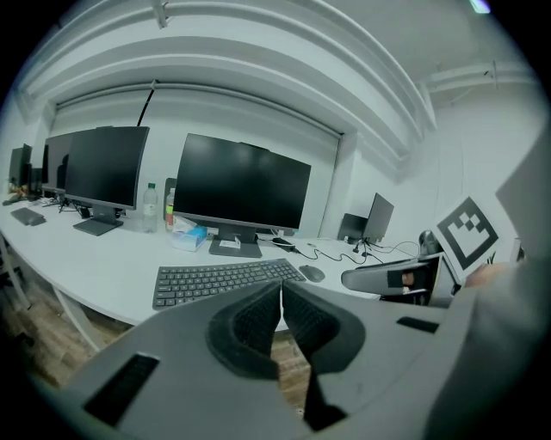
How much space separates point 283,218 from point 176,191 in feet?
1.473

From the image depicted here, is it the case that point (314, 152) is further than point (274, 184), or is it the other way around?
point (314, 152)

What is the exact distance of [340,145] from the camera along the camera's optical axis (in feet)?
3.684

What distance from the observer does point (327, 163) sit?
1.140 m

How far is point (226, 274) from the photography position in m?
0.329

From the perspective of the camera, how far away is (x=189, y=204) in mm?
433

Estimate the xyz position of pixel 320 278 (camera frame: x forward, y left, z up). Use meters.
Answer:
(0.428, -0.149, -0.211)

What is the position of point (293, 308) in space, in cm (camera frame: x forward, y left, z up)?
(9.0, -1.1, -7.1)

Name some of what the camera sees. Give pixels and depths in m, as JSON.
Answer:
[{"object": "keyboard", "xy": [222, 281], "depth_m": 0.302}]

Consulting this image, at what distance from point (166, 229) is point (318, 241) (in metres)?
0.946

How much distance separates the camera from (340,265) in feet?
1.914

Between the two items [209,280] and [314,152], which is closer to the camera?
[209,280]

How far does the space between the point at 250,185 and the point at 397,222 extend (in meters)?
1.760

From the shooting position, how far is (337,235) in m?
1.040

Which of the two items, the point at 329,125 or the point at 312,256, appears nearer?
the point at 312,256

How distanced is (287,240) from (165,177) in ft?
3.187

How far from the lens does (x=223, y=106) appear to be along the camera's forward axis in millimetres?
754

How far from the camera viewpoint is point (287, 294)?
3.85 inches
